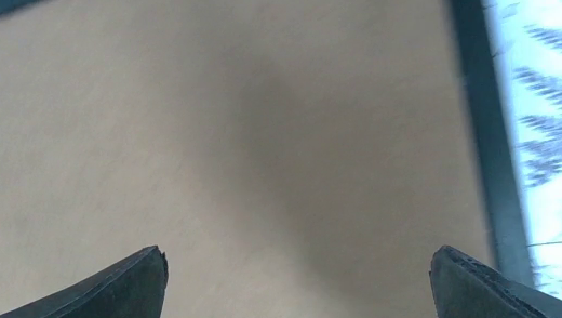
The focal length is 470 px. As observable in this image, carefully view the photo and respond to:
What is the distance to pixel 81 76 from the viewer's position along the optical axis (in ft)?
0.863

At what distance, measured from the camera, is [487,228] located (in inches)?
8.36

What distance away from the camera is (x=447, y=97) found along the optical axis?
0.689 ft

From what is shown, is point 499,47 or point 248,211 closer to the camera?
point 499,47

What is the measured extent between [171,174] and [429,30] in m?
0.149

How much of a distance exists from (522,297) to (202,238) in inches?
7.44

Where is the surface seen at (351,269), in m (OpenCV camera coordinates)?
(0.036, 0.057, 0.235)

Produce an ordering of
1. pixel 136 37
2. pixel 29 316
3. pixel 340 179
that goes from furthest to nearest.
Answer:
pixel 136 37, pixel 340 179, pixel 29 316

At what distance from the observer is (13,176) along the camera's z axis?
287 millimetres

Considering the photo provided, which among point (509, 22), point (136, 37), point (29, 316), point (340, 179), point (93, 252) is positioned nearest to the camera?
point (29, 316)

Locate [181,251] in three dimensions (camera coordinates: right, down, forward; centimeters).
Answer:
(-5.6, 5.2, 26.2)

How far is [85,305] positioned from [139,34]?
18.3cm

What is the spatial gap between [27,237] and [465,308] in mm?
271

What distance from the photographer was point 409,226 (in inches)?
8.77

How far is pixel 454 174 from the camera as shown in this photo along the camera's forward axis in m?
0.213

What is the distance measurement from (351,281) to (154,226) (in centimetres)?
11.5

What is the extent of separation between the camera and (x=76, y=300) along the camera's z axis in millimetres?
98

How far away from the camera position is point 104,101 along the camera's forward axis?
26.1cm

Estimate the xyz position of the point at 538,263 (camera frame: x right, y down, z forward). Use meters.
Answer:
(0.121, 0.049, 0.209)

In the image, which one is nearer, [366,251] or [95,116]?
[366,251]

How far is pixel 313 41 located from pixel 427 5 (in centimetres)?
5.3

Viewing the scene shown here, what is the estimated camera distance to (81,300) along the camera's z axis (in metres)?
0.097

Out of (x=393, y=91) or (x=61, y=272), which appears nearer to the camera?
(x=393, y=91)
